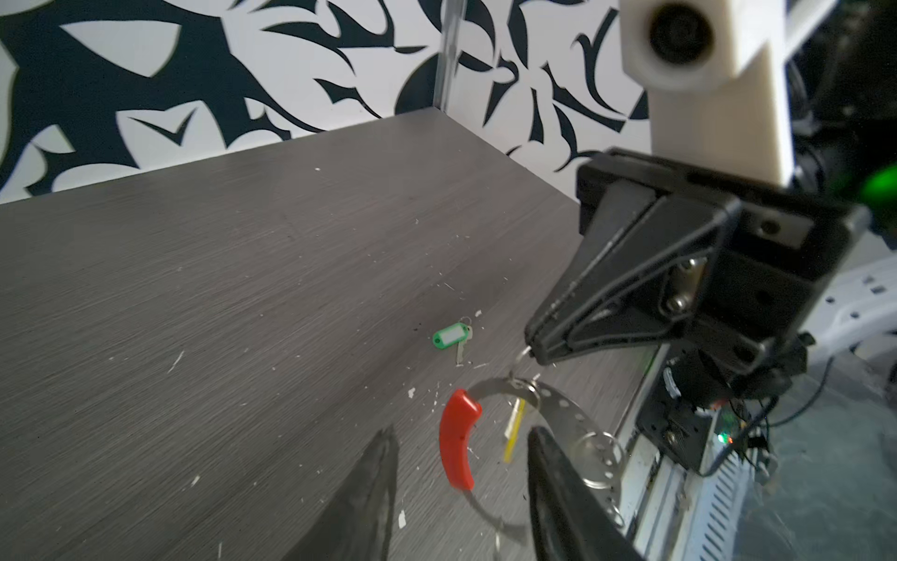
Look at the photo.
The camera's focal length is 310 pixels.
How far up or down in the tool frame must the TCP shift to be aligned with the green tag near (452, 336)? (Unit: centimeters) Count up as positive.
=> -16.3
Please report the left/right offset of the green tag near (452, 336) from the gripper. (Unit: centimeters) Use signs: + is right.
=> -0.6
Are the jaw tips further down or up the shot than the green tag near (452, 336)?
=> down
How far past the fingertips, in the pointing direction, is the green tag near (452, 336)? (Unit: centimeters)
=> 25.8
